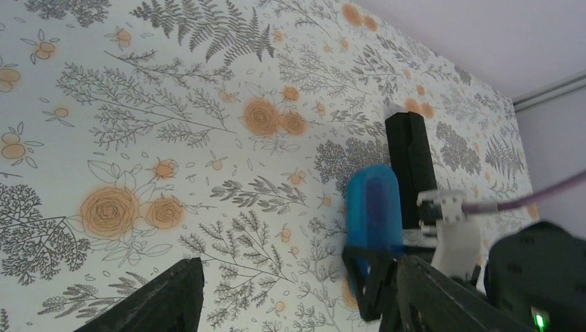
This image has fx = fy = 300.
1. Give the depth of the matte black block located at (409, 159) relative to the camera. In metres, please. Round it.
Looks like 0.40 m.
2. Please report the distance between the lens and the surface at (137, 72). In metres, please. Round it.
I'd estimate 0.28 m.
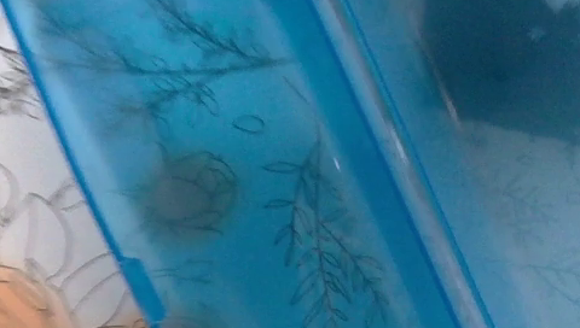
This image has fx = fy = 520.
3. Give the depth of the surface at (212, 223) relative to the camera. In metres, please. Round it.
Looks like 0.11 m.
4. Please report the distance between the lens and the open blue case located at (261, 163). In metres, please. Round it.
I'd estimate 0.12 m.
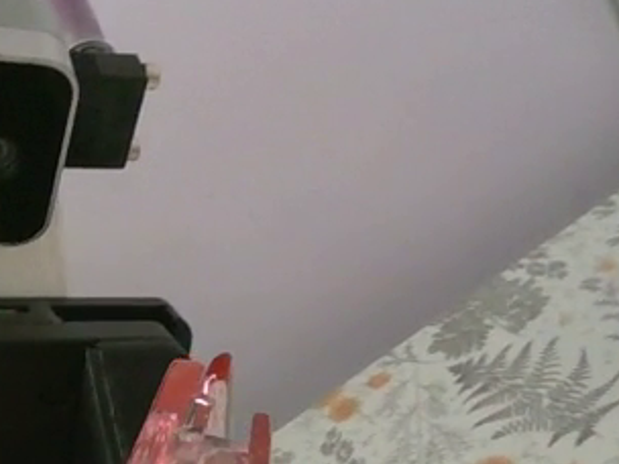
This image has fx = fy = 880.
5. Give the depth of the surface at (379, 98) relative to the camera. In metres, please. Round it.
Looks like 0.78 m.
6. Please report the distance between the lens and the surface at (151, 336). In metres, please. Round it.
I'd estimate 0.18 m.
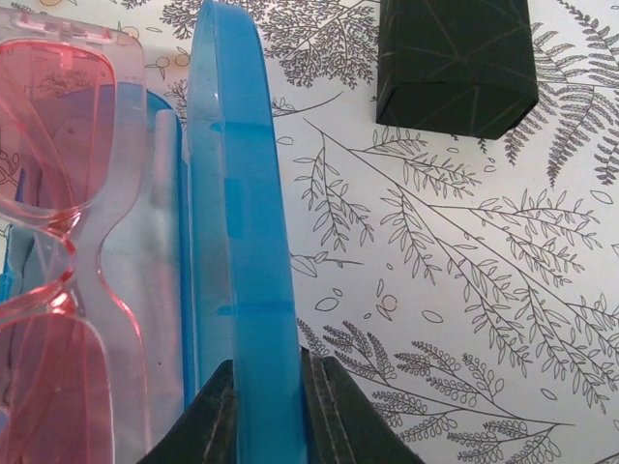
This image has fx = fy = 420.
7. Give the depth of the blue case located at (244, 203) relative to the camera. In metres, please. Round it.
Looks like 0.08 m.
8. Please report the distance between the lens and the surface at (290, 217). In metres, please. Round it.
I'd estimate 0.17 m.
